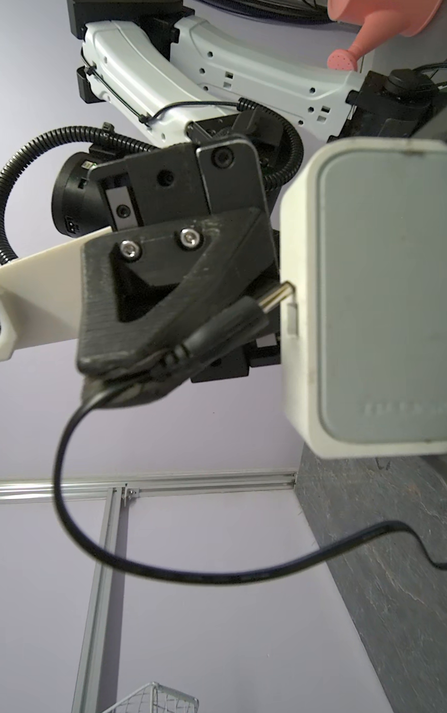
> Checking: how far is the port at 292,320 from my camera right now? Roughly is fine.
8 centimetres
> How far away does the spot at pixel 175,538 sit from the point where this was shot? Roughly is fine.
80 centimetres
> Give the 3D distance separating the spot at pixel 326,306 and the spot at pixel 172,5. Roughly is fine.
44 centimetres
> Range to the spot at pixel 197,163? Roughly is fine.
12 centimetres
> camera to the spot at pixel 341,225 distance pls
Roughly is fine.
7 centimetres
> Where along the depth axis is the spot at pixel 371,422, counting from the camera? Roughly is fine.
8 centimetres
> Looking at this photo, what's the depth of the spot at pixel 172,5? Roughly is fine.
32 centimetres
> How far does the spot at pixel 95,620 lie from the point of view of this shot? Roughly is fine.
62 centimetres
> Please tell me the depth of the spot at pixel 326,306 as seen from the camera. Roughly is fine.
7 centimetres
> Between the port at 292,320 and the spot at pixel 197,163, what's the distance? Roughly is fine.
8 centimetres
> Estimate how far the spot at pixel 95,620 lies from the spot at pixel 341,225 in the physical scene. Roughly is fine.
73 centimetres
